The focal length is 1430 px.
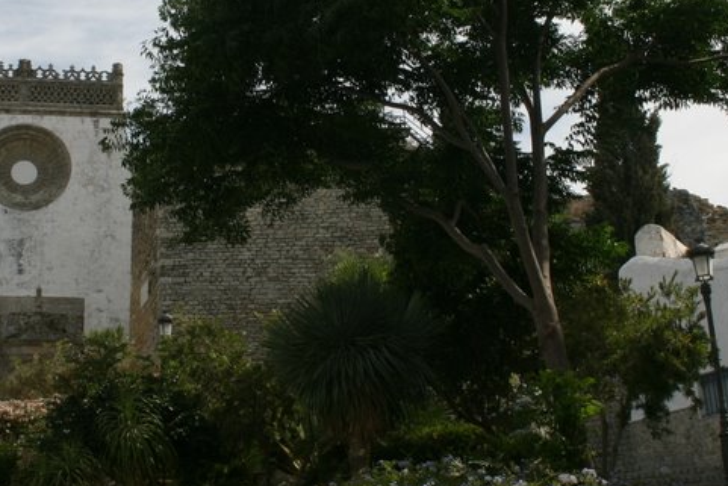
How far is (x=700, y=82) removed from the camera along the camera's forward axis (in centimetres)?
1411

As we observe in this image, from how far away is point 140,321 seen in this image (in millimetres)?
35059

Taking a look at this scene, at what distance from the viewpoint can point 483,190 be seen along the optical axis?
48.4 feet

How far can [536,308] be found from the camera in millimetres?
12851

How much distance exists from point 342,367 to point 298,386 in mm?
506

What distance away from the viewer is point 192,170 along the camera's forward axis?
13466 mm

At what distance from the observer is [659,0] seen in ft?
44.2

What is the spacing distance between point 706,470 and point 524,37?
34.1 feet

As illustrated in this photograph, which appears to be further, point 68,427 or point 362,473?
point 68,427

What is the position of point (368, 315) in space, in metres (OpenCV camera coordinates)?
(0.04, 0.65, 12.91)

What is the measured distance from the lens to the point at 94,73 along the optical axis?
139ft

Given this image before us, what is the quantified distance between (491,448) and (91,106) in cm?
3113

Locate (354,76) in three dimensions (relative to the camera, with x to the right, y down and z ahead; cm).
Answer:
(-8, -155, 1330)

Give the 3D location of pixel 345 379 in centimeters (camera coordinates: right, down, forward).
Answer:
(-16, 117, 1248)

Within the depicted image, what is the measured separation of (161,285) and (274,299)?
2.34 metres

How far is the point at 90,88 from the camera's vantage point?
41918mm

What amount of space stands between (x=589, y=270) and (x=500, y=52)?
3.93 m

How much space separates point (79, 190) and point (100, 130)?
1.98 metres

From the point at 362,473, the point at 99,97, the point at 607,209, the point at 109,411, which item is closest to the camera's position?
the point at 362,473

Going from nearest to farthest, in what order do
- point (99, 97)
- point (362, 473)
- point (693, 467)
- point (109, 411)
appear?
point (362, 473) < point (109, 411) < point (693, 467) < point (99, 97)

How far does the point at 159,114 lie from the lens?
44.7ft

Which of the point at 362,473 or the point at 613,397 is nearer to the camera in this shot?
the point at 362,473

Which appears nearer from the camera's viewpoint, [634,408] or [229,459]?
[229,459]
